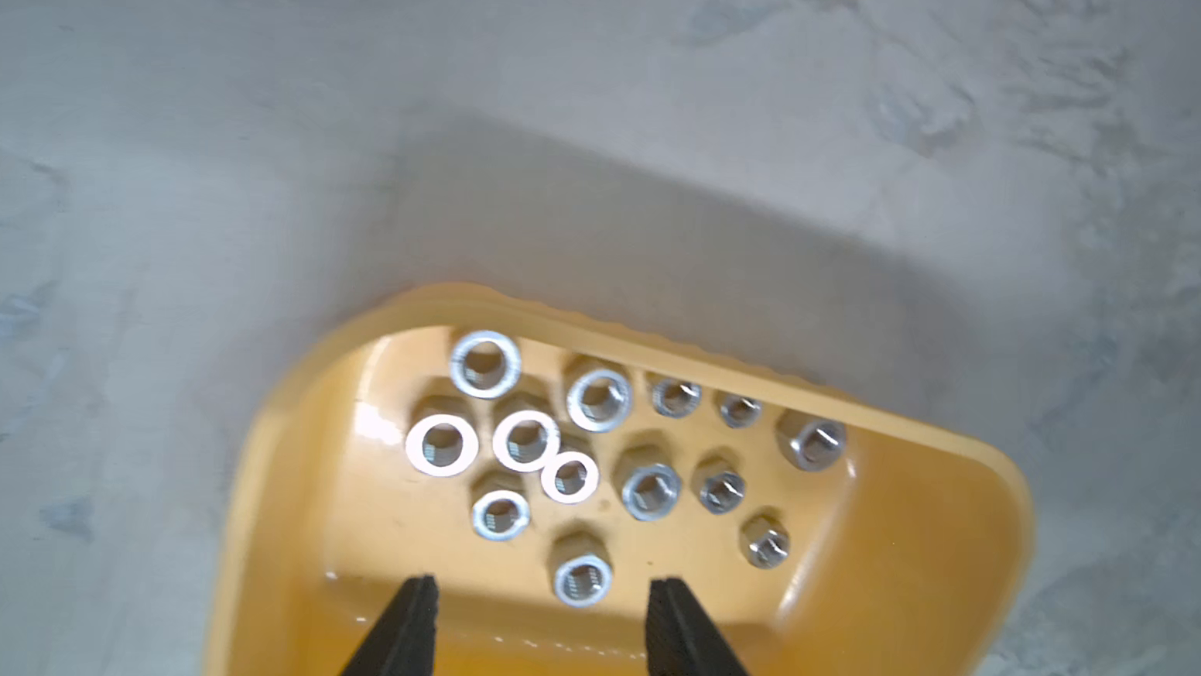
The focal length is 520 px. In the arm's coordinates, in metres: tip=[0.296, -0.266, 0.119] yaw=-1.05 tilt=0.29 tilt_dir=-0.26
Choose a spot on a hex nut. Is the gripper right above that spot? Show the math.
Hex nut: at (440, 444)
Going straight down, the gripper lands at: (497, 393)
Error right in the picture ≈ -0.020 m
Error up in the picture ≈ -0.019 m
Picture right, in the arm's axes = (cos(yaw), sin(yaw)) = (cos(-1.05), sin(-1.05)) = (0.498, -0.867)
Picture up, in the arm's axes = (-sin(yaw), cos(yaw)) = (0.867, 0.498)
Move = error right * picture right + error up * picture up = -0.020 * (0.498, -0.867) + (-0.019) * (0.867, 0.498) = (-0.026, 0.008) m
Goal = tip + move = (0.296, -0.266) + (-0.026, 0.008) = (0.270, -0.258) m
Length of the move = sqrt((-0.026)^2 + 0.008^2) = 0.027 m
Lined up (within 0.02 m)? 0.027 >= 0.02, so no
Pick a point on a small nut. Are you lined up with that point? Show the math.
Small nut: at (646, 472)
Going straight down, the gripper lands at: (497, 393)
Error right in the picture ≈ 0.055 m
Error up in the picture ≈ -0.034 m
Picture right, in the arm's axes = (cos(yaw), sin(yaw)) = (cos(-1.05), sin(-1.05)) = (0.498, -0.867)
Picture up, in the arm's axes = (-sin(yaw), cos(yaw)) = (0.867, 0.498)
Move = error right * picture right + error up * picture up = 0.055 * (0.498, -0.867) + (-0.034) * (0.867, 0.498) = (-0.002, -0.065) m
Goal = tip + move = (0.296, -0.266) + (-0.002, -0.065) = (0.294, -0.331) m
Length of the move = sqrt((-0.002)^2 + (-0.065)^2) = 0.065 m
Lined up (within 0.02 m)? 0.065 >= 0.02, so no
